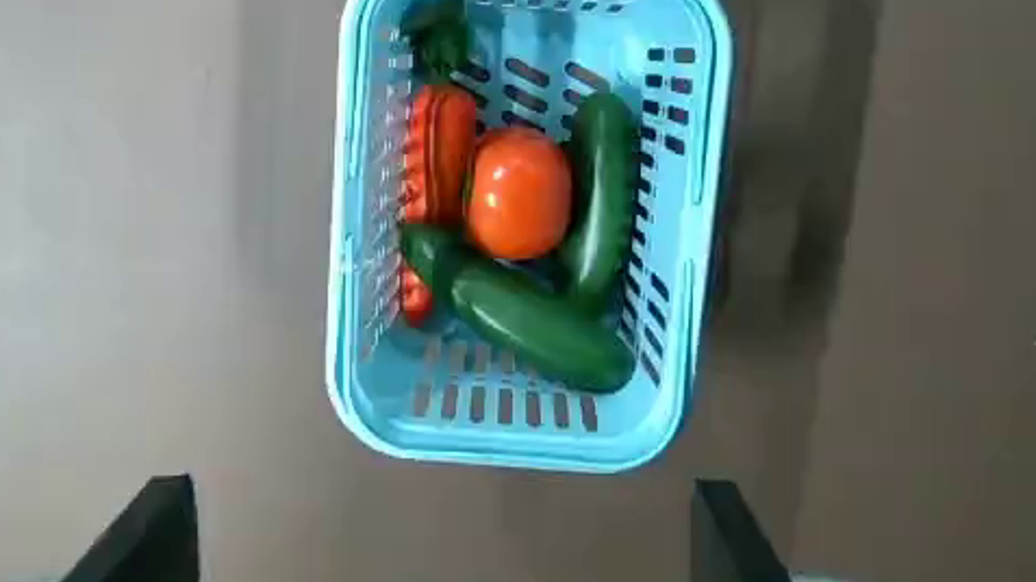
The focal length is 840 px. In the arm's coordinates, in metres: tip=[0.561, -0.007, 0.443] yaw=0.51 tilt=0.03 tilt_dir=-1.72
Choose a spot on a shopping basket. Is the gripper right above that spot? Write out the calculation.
Shopping basket: pixel (368, 422)
Where the gripper would land: (495, 197)
Error right in the picture ≈ -0.069 m
Error up in the picture ≈ -0.115 m
Picture right, in the arm's axes = (cos(yaw), sin(yaw)) = (cos(0.51), sin(0.51)) = (0.873, 0.488)
Picture up, in the arm's axes = (-sin(yaw), cos(yaw)) = (-0.488, 0.873)
Move = error right × picture right + error up × picture up = -0.069 × (0.873, 0.488) + (-0.115) × (-0.488, 0.873) = (-0.004, -0.134) m
Goal = tip + move = (0.561, -0.007) + (-0.004, -0.134) = (0.557, -0.141) m
Distance to move = √((-0.004)² + (-0.134)²) = 0.134 m
Lined up (within 0.02 m)? 0.134 ≥ 0.02, so no
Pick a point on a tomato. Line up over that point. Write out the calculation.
Tomato: pixel (520, 194)
Where the gripper would land: (495, 197)
Error right in the picture ≈ 0.015 m
Error up in the picture ≈ 0.002 m
Picture right, in the arm's axes = (cos(yaw), sin(yaw)) = (cos(0.51), sin(0.51)) = (0.873, 0.488)
Picture up, in the arm's axes = (-sin(yaw), cos(yaw)) = (-0.488, 0.873)
Move = error right × picture right + error up × picture up = 0.015 × (0.873, 0.488) + 0.002 × (-0.488, 0.873) = (0.012, 0.009) m
Goal = tip + move = (0.561, -0.007) + (0.012, 0.009) = (0.573, 0.002) m
Distance to move = √(0.012² + 0.009²) = 0.015 m
Lined up already (within 0.02 m)? 0.015 < 0.02, so yes
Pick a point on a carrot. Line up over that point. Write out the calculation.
Carrot: pixel (433, 166)
Where the gripper would land: (495, 197)
Error right in the picture ≈ -0.041 m
Error up in the picture ≈ 0.015 m
Picture right, in the arm's axes = (cos(yaw), sin(yaw)) = (cos(0.51), sin(0.51)) = (0.873, 0.488)
Picture up, in the arm's axes = (-sin(yaw), cos(yaw)) = (-0.488, 0.873)
Move = error right × picture right + error up × picture up = -0.041 × (0.873, 0.488) + 0.015 × (-0.488, 0.873) = (-0.043, -0.007) m
Goal = tip + move = (0.561, -0.007) + (-0.043, -0.007) = (0.518, -0.014) m
Distance to move = √((-0.043)² + (-0.007)²) = 0.044 m
Lined up already (within 0.02 m)? 0.044 ≥ 0.02, so no
